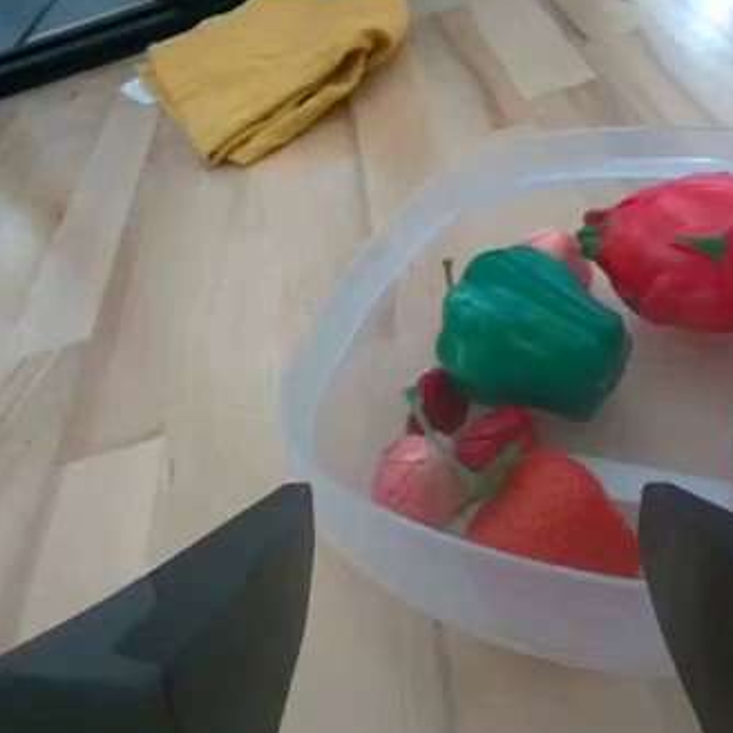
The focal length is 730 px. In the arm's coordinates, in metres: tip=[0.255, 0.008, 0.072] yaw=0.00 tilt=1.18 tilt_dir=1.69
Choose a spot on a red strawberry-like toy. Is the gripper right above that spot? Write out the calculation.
Red strawberry-like toy: pixel (700, 246)
Going straight down, the gripper lands at: (570, 730)
Gap right in the picture ≈ 0.060 m
Gap up in the picture ≈ 0.111 m
Picture right, in the arm's axes = (cos(yaw), sin(yaw)) = (cos(0.00), sin(0.00)) = (1.000, 0.000)
Picture up, in the arm's axes = (-sin(yaw), cos(yaw)) = (0.000, 1.000)
Move = gap right · picture right + gap up · picture up = 0.060 · (1.000, 0.000) + 0.111 · (0.000, 1.000) = (0.060, 0.111) m
Goal = tip + move = (0.255, 0.008) + (0.060, 0.111) = (0.315, 0.119) m
Distance to move = √(0.060² + 0.111²) = 0.126 m
Lined up (within 0.02 m)? 0.126 ≥ 0.02, so no
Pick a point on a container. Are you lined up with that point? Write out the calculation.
Container: pixel (570, 615)
Going straight down, the gripper lands at: (570, 730)
Gap right in the picture ≈ 0.007 m
Gap up in the picture ≈ 0.007 m
Picture right, in the arm's axes = (cos(yaw), sin(yaw)) = (cos(0.00), sin(0.00)) = (1.000, 0.000)
Picture up, in the arm's axes = (-sin(yaw), cos(yaw)) = (0.000, 1.000)
Move = gap right · picture right + gap up · picture up = 0.007 · (1.000, 0.000) + 0.007 · (0.000, 1.000) = (0.007, 0.007) m
Goal = tip + move = (0.255, 0.008) + (0.007, 0.007) = (0.262, 0.015) m
Distance to move = √(0.007² + 0.007²) = 0.010 m
Lined up (within 0.02 m)? 0.010 < 0.02, so yes
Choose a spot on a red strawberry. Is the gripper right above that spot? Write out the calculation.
Red strawberry: pixel (501, 430)
Going straight down, the gripper lands at: (570, 730)
Gap right in the picture ≈ -0.004 m
Gap up in the picture ≈ 0.067 m
Picture right, in the arm's axes = (cos(yaw), sin(yaw)) = (cos(0.00), sin(0.00)) = (1.000, 0.000)
Picture up, in the arm's axes = (-sin(yaw), cos(yaw)) = (0.000, 1.000)
Move = gap right · picture right + gap up · picture up = -0.004 · (1.000, 0.000) + 0.067 · (0.000, 1.000) = (-0.004, 0.067) m
Goal = tip + move = (0.255, 0.008) + (-0.004, 0.067) = (0.251, 0.075) m
Distance to move = √((-0.004)² + 0.067²) = 0.067 m
Lined up (within 0.02 m)? 0.067 ≥ 0.02, so no
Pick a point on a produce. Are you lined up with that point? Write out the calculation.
Produce: pixel (530, 345)
Going straight down, the gripper lands at: (570, 730)
Gap right in the picture ≈ 0.008 m (measured parallel to the ground, though from here the point appears left of the landing spot)
Gap up in the picture ≈ 0.085 m
Picture right, in the arm's axes = (cos(yaw), sin(yaw)) = (cos(0.00), sin(0.00)) = (1.000, 0.000)
Picture up, in the arm's axes = (-sin(yaw), cos(yaw)) = (0.000, 1.000)
Move = gap right · picture right + gap up · picture up = 0.008 · (1.000, 0.000) + 0.085 · (0.000, 1.000) = (0.008, 0.085) m
Goal = tip + move = (0.255, 0.008) + (0.008, 0.085) = (0.263, 0.093) m
Distance to move = √(0.008² + 0.085²) = 0.085 m
Lined up (within 0.02 m)? 0.085 ≥ 0.02, so no
